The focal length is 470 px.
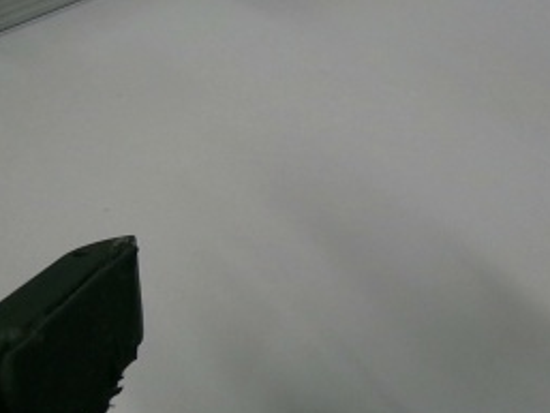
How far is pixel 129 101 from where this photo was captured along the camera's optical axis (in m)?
0.239

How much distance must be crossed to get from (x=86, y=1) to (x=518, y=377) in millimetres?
316

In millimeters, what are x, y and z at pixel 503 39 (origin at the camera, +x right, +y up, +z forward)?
(126, 92, 248)

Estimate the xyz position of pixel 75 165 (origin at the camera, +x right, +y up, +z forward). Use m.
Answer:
(-0.088, 0.018, 0.215)

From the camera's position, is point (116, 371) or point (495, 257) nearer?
point (116, 371)

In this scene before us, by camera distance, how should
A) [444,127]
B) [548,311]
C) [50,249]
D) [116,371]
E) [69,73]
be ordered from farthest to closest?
[69,73] → [444,127] → [50,249] → [548,311] → [116,371]

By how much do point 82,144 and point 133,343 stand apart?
161 millimetres

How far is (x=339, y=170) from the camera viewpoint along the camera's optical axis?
0.653 ft

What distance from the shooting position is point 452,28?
0.257m

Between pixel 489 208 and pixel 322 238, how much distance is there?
6.8cm

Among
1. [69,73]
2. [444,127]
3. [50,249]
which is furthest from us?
[69,73]

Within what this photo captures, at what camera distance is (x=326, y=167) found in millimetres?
200

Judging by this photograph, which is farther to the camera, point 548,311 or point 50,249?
point 50,249

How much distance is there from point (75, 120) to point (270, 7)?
0.132 metres

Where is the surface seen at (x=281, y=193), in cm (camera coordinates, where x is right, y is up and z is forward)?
(0.3, 0.5, 19.3)

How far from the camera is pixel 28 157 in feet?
0.724

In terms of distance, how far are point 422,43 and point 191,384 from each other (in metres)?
0.208

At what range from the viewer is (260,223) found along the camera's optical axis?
185 millimetres

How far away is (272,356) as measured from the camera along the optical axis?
5.98 inches

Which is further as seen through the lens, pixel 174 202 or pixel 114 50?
pixel 114 50

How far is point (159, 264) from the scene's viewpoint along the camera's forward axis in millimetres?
178

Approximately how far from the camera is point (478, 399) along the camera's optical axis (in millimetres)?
137
